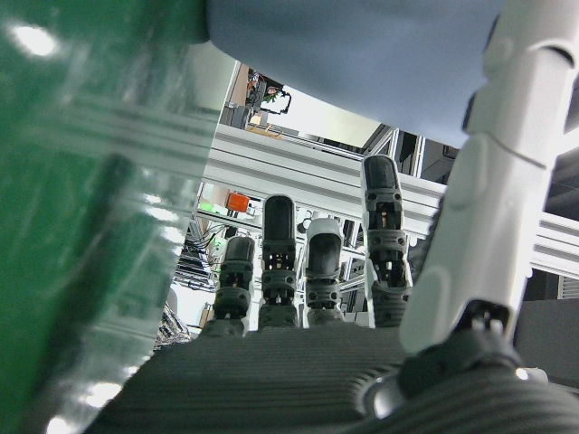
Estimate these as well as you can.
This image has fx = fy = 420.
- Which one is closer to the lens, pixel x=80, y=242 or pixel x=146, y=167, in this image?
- Pixel x=80, y=242
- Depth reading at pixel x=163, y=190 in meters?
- 0.163 meters
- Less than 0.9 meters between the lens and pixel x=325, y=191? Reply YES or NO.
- YES
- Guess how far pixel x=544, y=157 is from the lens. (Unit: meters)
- 0.074 meters
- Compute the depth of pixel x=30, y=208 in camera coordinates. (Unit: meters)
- 0.076 meters
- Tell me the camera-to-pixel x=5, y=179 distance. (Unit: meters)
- 0.066 meters
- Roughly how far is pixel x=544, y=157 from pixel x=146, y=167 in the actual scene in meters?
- 0.110 meters
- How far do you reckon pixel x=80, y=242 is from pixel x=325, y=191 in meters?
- 0.371 meters
